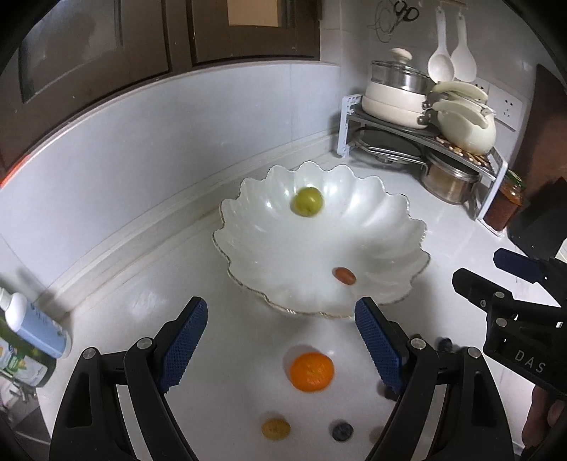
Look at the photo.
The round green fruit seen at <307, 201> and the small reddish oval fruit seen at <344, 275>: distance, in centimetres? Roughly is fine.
approximately 14 cm
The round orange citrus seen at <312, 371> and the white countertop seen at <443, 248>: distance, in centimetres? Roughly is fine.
approximately 32 cm
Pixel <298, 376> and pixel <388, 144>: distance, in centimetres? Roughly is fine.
approximately 61 cm
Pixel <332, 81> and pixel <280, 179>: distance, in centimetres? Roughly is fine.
approximately 33 cm
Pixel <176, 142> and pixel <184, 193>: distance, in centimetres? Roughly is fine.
approximately 9 cm
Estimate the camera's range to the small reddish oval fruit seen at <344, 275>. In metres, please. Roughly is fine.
approximately 0.27 m
